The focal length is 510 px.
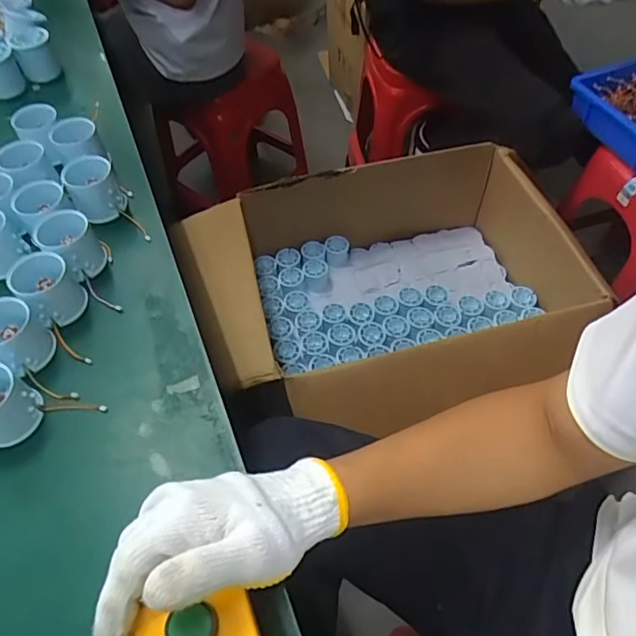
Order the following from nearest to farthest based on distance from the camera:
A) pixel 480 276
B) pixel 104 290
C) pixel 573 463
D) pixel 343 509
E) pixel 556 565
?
pixel 343 509, pixel 573 463, pixel 556 565, pixel 104 290, pixel 480 276

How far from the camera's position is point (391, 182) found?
1134mm

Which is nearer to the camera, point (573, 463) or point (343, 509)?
point (343, 509)

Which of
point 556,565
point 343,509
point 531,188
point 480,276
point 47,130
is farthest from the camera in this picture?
point 480,276

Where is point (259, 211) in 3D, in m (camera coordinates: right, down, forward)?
(-0.131, -0.235, 1.135)

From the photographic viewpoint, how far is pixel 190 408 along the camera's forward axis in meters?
0.445

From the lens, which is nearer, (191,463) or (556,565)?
(191,463)

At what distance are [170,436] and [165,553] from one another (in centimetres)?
14.6

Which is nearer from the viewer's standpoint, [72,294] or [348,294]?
[72,294]

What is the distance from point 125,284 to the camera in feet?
1.743

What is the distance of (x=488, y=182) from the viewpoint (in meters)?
1.178

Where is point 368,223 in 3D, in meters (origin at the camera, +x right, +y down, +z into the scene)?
(0.127, -0.239, 1.295)

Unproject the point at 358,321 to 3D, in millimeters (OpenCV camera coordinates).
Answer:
(84, 8, 1066)

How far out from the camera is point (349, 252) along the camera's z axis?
1.250 metres

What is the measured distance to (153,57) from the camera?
3.696ft

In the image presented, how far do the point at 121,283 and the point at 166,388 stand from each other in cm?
14.1

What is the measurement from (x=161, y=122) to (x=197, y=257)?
71.1cm

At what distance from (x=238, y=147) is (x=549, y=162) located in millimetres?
786

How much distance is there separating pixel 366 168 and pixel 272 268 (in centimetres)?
30.3

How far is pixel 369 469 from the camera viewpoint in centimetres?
37.5

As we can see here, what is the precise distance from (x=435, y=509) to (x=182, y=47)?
1.082 metres

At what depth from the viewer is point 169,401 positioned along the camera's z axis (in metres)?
0.450

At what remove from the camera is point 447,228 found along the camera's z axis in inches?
52.04
